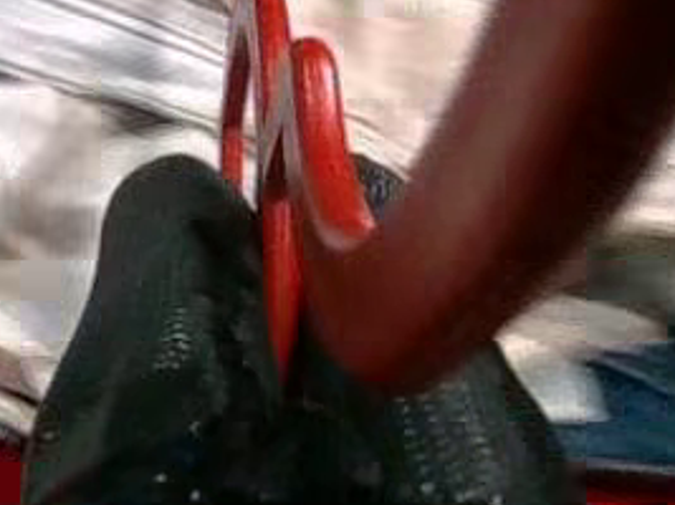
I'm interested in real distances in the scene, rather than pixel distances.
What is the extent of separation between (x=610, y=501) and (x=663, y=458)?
1.9cm

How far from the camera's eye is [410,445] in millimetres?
65

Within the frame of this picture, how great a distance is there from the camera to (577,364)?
0.308 meters

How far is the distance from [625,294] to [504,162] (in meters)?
0.282

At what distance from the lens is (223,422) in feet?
0.206

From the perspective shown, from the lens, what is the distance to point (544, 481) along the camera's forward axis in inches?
2.65

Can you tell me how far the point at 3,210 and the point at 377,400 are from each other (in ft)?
0.606

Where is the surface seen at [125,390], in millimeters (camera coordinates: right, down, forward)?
(-13, 8, 64)

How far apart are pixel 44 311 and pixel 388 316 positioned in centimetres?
18.5

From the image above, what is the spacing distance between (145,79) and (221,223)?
0.755 feet

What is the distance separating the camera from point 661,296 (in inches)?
12.72

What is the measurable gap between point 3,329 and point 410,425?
0.174 meters

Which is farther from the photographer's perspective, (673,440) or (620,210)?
(673,440)

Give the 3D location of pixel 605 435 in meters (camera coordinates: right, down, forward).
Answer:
(0.070, 0.048, 0.297)

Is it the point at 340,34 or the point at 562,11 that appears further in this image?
the point at 340,34

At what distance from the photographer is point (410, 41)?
36.9cm

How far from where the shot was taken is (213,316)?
6.8cm

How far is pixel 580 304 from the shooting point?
32.3 cm

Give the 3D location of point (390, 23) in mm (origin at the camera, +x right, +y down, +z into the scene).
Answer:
(19, -83, 373)

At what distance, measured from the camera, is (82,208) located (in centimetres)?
25.6

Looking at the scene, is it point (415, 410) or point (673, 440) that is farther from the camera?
point (673, 440)
